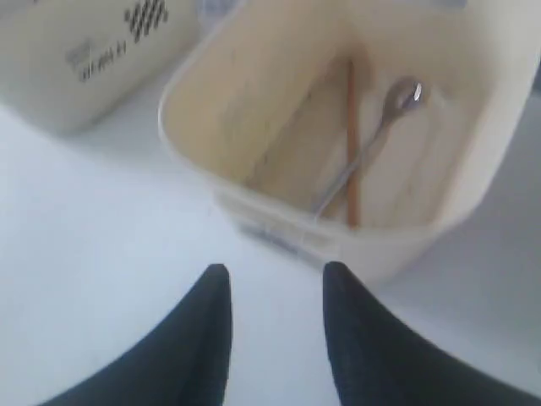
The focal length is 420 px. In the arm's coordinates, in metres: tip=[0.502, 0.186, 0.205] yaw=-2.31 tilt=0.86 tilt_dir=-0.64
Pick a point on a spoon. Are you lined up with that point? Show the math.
Spoon: pixel (379, 127)
Where the gripper would land if it went straight down: (293, 366)
Error right in the image ≈ 0.084 m
Error up in the image ≈ 0.204 m
Image right, in the arm's axes = (cos(yaw), sin(yaw)) = (cos(-2.31), sin(-2.31)) = (-0.674, -0.739)
Image up, in the arm's axes = (-sin(yaw), cos(yaw)) = (0.739, -0.674)
Move = error right × image right + error up × image up = 0.084 × (-0.674, -0.739) + 0.204 × (0.739, -0.674) = (0.094, -0.200) m
New position = tip + move = (0.502, 0.186) + (0.094, -0.200) = (0.596, -0.014) m
Distance to move = √(0.094² + (-0.200)²) = 0.221 m
Lined up (within 0.02 m)? 0.221 ≥ 0.02, so no
